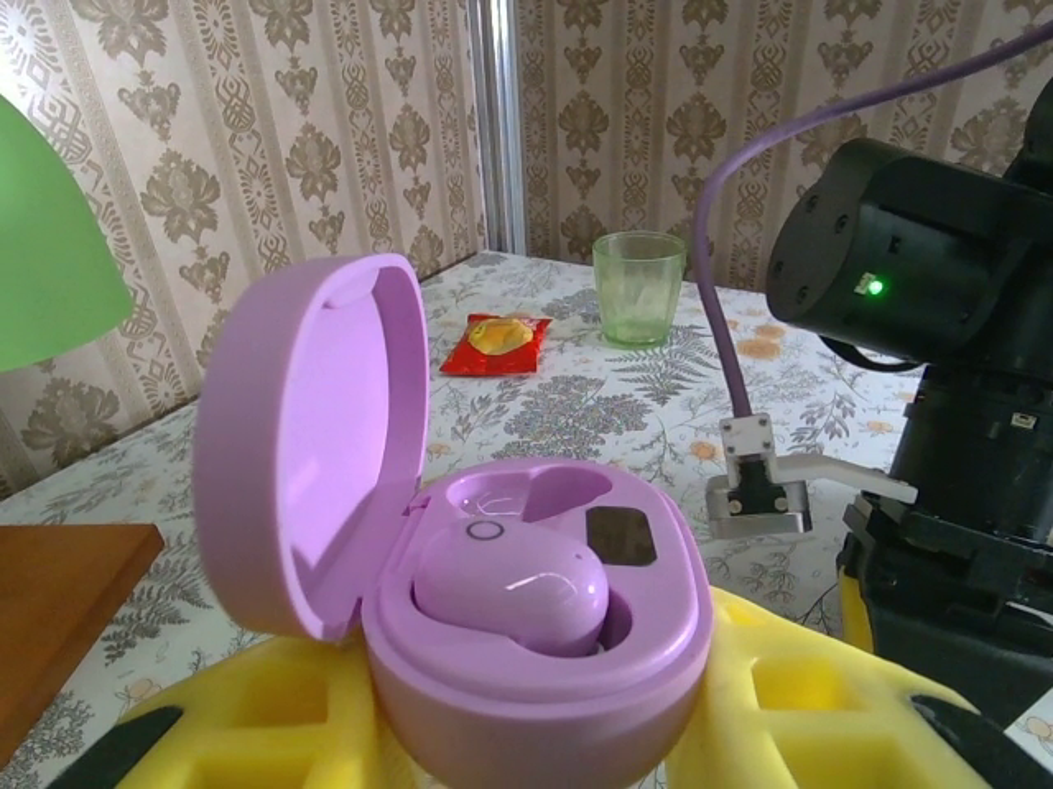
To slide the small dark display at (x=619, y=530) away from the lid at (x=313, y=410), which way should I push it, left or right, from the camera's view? Right.
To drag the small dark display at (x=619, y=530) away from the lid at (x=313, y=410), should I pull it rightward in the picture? Yes.
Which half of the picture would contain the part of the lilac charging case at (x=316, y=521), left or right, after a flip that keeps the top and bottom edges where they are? Right.
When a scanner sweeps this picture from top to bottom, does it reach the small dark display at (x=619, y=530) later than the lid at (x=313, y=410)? Yes.
